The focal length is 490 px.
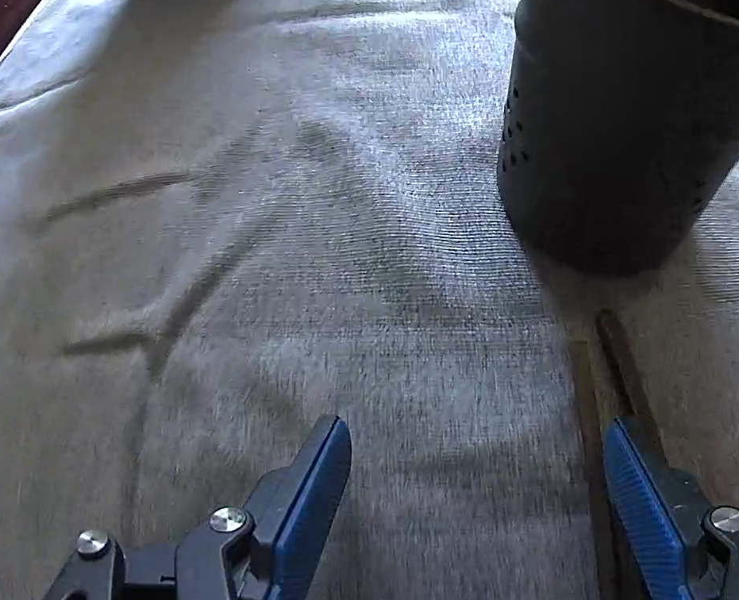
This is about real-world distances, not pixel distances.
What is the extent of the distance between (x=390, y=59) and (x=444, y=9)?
0.171ft

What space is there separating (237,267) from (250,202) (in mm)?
28

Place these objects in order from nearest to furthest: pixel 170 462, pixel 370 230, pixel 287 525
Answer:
pixel 287 525
pixel 170 462
pixel 370 230

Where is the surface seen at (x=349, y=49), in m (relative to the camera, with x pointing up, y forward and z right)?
(0.120, 0.215, -0.014)

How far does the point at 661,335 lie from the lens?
138 mm

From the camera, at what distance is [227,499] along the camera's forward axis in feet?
0.45

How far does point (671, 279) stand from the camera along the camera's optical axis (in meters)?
0.14

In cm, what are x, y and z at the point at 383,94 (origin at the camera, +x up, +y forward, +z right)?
(8.9, 19.8, 0.3)

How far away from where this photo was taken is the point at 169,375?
156mm

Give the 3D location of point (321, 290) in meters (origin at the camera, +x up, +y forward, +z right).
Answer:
(0.003, 0.161, -0.016)

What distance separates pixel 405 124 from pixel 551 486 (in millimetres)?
146

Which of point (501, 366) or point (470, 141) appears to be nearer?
point (501, 366)

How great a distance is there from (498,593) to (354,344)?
0.282 feet

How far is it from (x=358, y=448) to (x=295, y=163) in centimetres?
11.1

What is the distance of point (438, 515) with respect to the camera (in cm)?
12.7

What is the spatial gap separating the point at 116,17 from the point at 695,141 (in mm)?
367

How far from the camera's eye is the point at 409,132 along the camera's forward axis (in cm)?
18.7

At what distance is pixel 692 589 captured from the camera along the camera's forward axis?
0.182ft

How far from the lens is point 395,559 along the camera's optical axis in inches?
4.85

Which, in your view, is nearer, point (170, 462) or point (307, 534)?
point (307, 534)

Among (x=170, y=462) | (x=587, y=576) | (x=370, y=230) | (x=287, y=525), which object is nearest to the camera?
(x=287, y=525)

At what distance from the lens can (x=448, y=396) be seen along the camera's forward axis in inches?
5.54

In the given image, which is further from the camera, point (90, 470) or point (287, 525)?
point (90, 470)
